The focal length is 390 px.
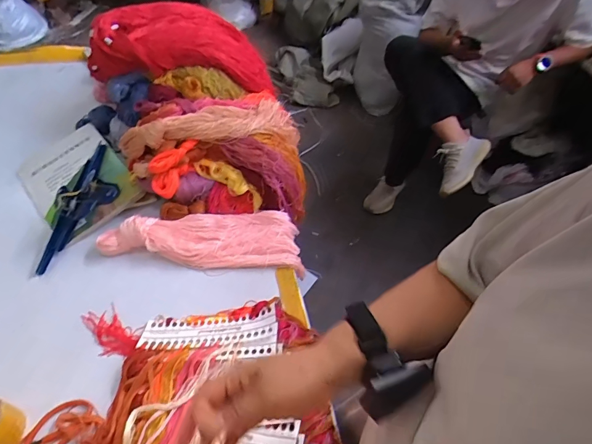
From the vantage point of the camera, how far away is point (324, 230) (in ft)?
6.124

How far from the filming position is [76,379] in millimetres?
700

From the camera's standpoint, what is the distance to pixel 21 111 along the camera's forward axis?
115.6 cm

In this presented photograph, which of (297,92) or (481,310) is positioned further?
(297,92)

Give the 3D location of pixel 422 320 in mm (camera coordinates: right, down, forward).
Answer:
(127, 99, 387)

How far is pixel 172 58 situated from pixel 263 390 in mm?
856

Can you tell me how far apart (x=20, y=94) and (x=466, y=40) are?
5.144 feet

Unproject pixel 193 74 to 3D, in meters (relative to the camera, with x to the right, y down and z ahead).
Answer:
(-0.252, -0.363, 0.946)

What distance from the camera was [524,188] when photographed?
2047 mm

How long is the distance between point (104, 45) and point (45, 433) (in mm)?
803

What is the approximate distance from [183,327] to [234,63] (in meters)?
0.674

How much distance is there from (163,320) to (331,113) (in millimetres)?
2090

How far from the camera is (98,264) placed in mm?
834

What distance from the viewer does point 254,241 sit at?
86.8 centimetres

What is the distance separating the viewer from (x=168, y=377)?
65.4 centimetres

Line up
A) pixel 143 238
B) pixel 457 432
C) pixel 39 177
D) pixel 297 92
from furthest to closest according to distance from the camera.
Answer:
pixel 297 92 → pixel 39 177 → pixel 143 238 → pixel 457 432

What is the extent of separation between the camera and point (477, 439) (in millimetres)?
253

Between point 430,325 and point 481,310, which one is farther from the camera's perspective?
point 430,325

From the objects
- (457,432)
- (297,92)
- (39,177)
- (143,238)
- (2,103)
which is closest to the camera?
(457,432)

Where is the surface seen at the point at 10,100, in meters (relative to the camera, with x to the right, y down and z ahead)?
(-0.845, -0.359, 1.140)

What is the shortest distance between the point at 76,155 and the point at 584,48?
1.950 meters

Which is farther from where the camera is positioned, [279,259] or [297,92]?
[297,92]

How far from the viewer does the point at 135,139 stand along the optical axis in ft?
2.720
